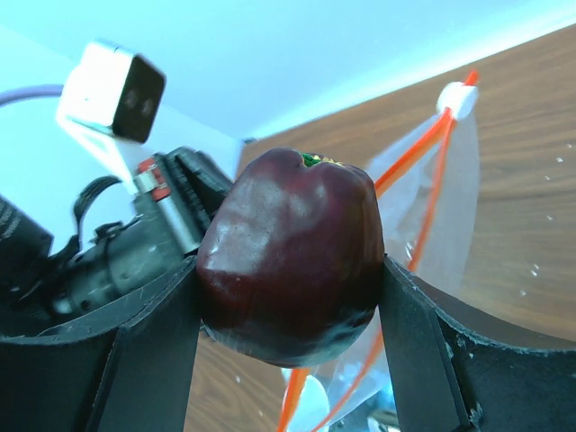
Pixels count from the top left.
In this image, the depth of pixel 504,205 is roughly 0.345 metres.
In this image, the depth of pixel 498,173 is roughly 0.359 metres.
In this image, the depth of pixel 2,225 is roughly 0.159 metres.
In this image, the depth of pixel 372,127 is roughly 0.527 metres.
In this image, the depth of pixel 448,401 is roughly 0.080 metres.
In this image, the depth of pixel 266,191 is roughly 0.120 metres.
